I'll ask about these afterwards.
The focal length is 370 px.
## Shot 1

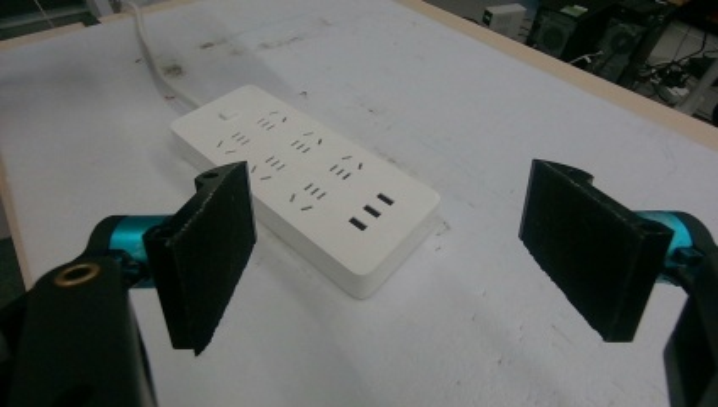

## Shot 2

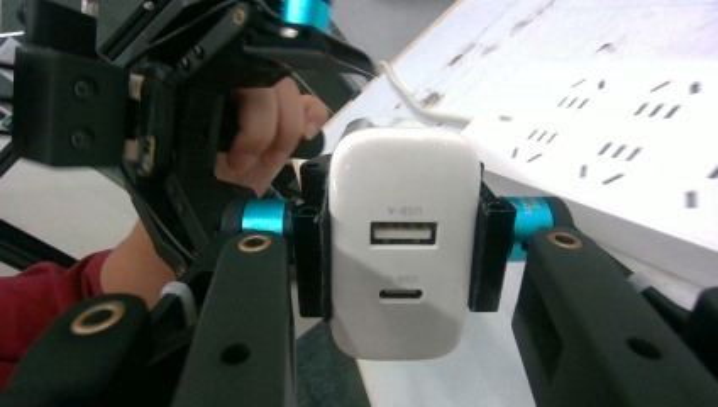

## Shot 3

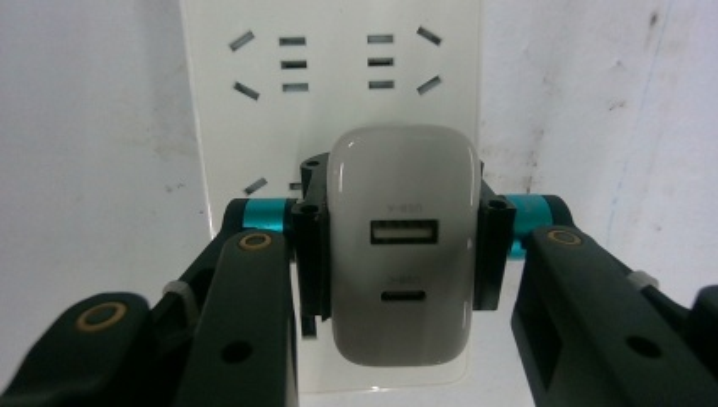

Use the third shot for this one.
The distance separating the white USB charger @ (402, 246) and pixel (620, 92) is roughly 13.2 cm.
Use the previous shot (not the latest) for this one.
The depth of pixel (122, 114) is 15.9 cm.
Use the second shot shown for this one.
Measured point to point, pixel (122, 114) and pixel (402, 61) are 42.5 cm apart.
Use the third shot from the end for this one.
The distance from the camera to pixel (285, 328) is 21.9 cm.
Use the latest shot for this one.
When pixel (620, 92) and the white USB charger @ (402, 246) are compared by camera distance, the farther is pixel (620, 92).
